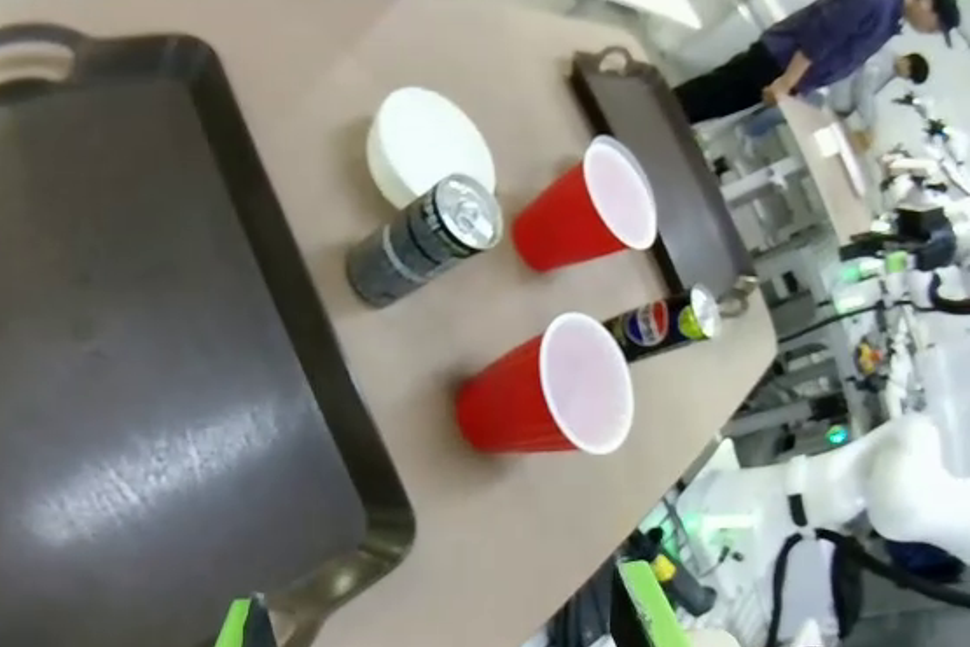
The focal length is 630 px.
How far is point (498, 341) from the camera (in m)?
0.530
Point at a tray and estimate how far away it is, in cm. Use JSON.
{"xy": [121, 438], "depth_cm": 32.3}
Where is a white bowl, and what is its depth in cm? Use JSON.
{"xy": [423, 140], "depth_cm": 46.8}
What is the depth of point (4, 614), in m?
0.257
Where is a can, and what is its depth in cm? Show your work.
Pixel: (455, 221)
Endpoints: (404, 208), (441, 274)
Apparent span = sqrt((441 - 404)^2 + (274 - 208)^2) = 76 px
Actual span ≈ 4.8 cm
Distance = focal length * actual span / apparent span = 630 * 4.8 / 76 = 39.8 cm
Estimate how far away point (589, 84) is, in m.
0.721
